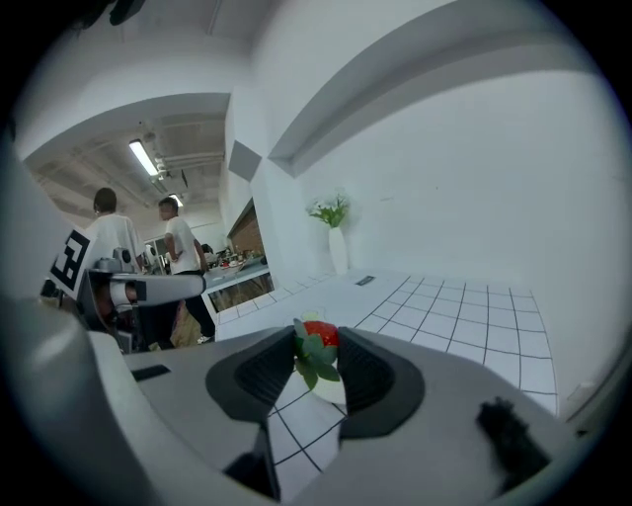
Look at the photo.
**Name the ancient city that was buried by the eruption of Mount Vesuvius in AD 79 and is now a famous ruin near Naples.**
Pompeii

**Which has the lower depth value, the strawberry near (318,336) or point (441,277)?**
the strawberry near (318,336)

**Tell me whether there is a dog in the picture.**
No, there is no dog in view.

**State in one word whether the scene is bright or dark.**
Bright

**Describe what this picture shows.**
A gripper with black fingers holds a red strawberry with green leaves above a white tiled surface, with a white vase of flowers by the wall and two people in the background.

